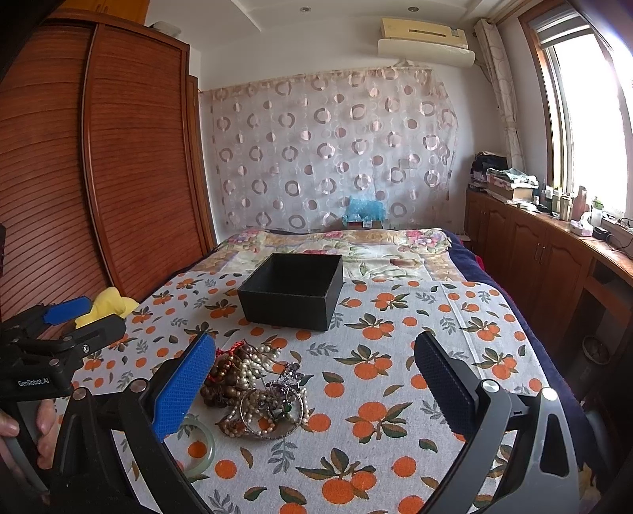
Q1. Would you say the spot at pixel (397, 157) sits under 1000 mm away from the camera? Return JSON.
A1. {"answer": false}

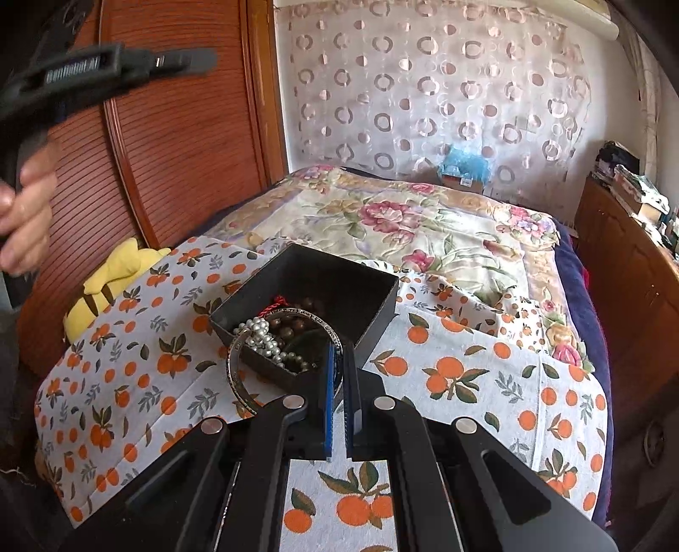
Q2. Would you say the spot at pixel (510, 418) sits under 400 mm away from the camera? Return JSON.
A2. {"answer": true}

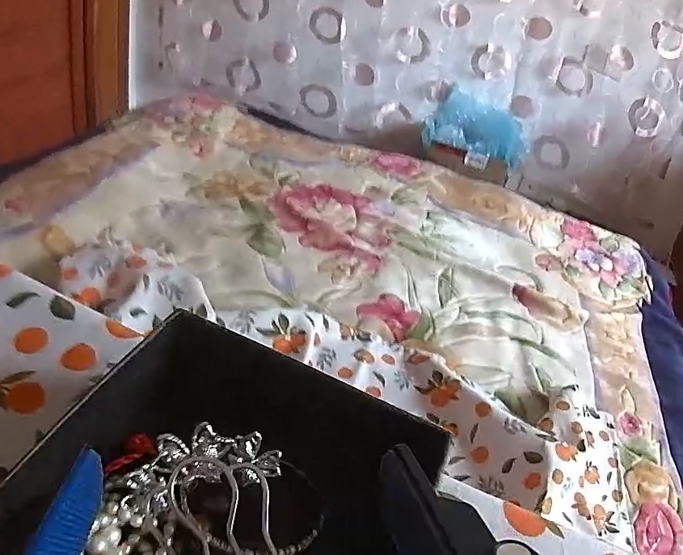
Q3. Would you say the spot at pixel (614, 84) sits under 700 mm away from the camera? Return JSON.
A3. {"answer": false}

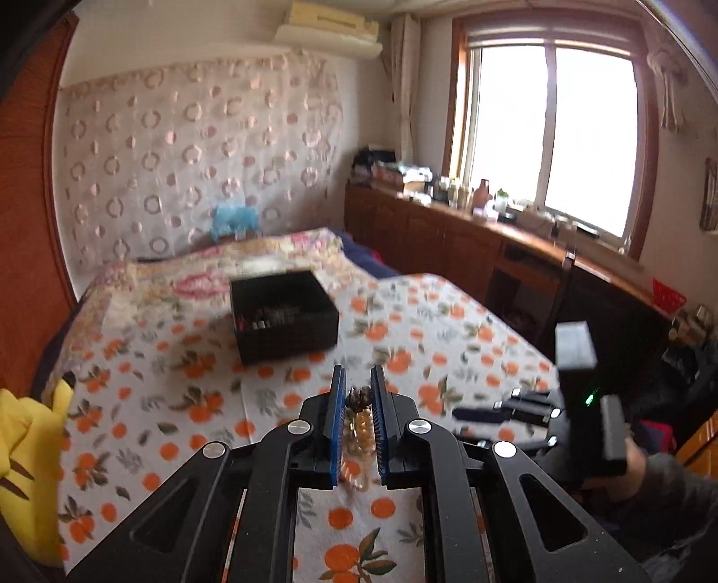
Q4. Would you say the spot at pixel (208, 203) sits under 1000 mm away from the camera? Return JSON.
A4. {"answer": false}

